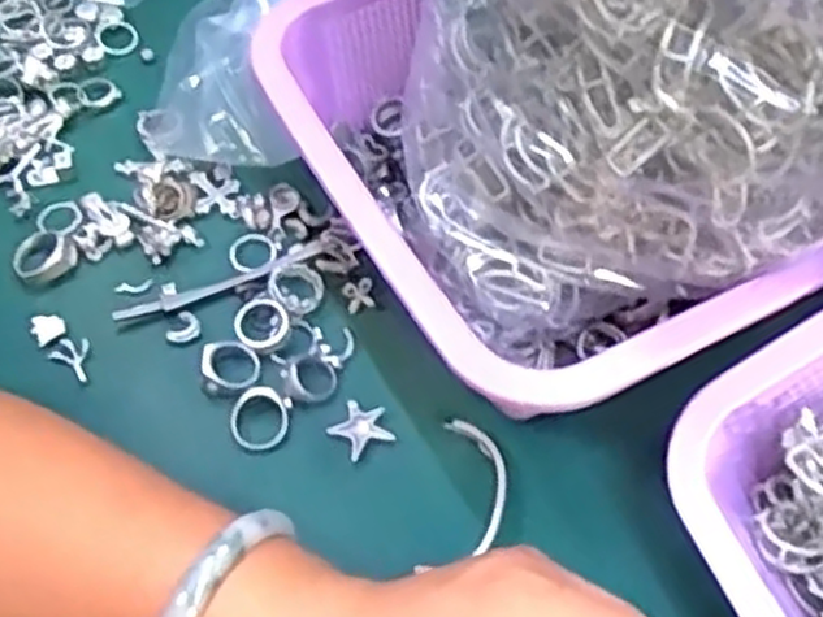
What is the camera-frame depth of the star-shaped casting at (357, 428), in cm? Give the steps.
Opposite edges: (329, 436), (382, 407)
True size across the view ≈ 2.4 cm
Apparent size = √((382 − 329)² + (436 − 407)²) = 60 px
Focal length ≈ 1010 px
Distance from the camera = focal length × true size ÷ apparent size = 1010 × 2.4 ÷ 60 = 40.4 cm
